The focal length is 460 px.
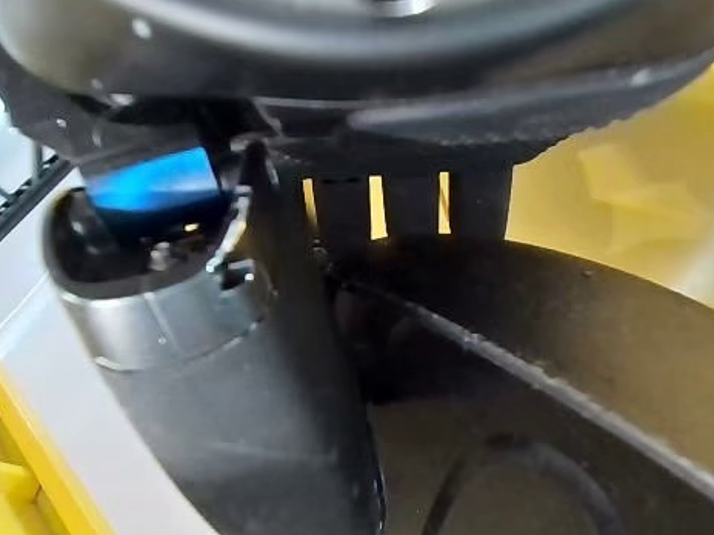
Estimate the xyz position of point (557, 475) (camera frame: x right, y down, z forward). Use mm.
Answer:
(41, 43, 92)

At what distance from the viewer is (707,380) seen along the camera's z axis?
0.226ft

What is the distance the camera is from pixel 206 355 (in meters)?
0.062

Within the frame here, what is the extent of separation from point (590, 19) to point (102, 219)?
0.205 feet

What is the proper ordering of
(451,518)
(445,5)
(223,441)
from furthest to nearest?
(451,518), (223,441), (445,5)

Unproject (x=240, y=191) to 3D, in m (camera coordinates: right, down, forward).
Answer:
(-0.016, -0.010, 0.063)

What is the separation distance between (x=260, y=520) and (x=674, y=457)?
65 mm

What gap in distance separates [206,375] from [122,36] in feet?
0.136

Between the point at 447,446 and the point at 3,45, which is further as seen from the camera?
the point at 447,446

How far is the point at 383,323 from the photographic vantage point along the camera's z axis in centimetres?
8.3

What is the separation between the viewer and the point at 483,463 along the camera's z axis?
95mm

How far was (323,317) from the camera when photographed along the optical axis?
0.076 m

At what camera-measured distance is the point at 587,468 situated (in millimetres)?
89

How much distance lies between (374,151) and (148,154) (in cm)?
3.0

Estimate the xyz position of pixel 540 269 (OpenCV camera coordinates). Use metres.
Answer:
(0.033, 0.000, 0.081)

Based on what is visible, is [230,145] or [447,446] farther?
[447,446]

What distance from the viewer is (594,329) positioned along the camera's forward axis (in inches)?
2.89

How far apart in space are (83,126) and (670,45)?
0.067 m

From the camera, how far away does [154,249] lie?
6.3 cm

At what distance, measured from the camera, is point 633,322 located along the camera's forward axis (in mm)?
75

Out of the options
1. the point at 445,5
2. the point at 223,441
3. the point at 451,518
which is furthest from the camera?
the point at 451,518

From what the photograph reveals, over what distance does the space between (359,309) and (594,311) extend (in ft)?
0.130

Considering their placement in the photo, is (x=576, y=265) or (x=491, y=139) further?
(x=576, y=265)
